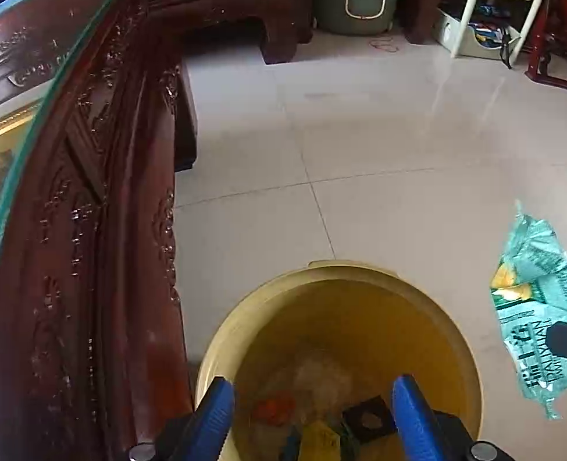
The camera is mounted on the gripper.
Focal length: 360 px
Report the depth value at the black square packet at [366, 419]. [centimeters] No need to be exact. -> 47 centimeters.
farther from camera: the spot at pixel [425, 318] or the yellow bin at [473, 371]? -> The spot at pixel [425, 318].
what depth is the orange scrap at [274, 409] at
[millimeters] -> 490 millimeters.
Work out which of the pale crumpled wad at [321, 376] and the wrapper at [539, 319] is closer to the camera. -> The wrapper.
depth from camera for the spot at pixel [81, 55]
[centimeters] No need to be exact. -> 20 centimeters.
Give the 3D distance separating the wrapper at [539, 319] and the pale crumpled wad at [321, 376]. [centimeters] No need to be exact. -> 42 centimeters.
